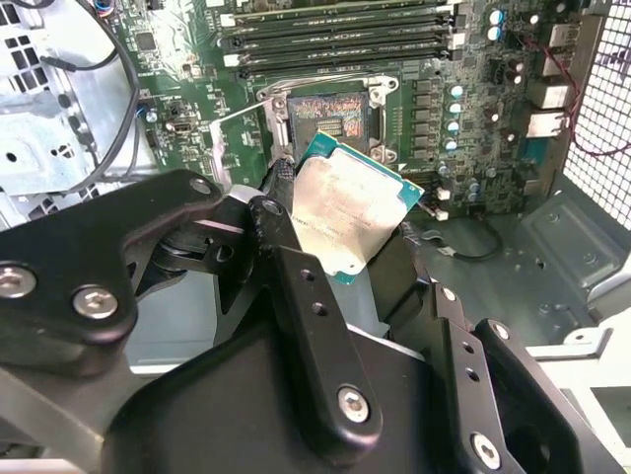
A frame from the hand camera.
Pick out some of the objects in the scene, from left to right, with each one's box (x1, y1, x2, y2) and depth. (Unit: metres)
black cable: [39, 48, 118, 72], 0.280 m
black cable: [100, 119, 140, 183], 0.342 m
green computer motherboard: [109, 0, 577, 215], 0.283 m
metal CPU socket: [287, 92, 370, 156], 0.291 m
black cable: [432, 217, 504, 263], 0.307 m
red wire: [526, 39, 631, 157], 0.257 m

